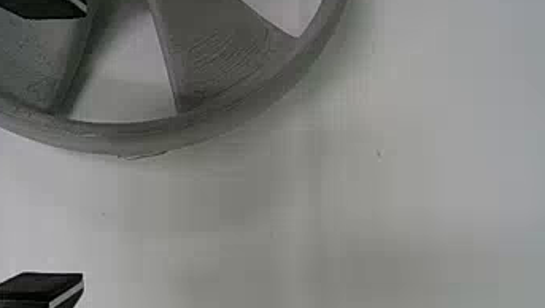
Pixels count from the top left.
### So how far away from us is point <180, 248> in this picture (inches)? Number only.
8.6

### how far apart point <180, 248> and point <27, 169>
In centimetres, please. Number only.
11.2

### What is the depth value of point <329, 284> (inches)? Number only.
9.0

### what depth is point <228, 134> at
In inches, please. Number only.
9.2

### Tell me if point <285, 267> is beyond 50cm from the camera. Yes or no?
no

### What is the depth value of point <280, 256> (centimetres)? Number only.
22.7

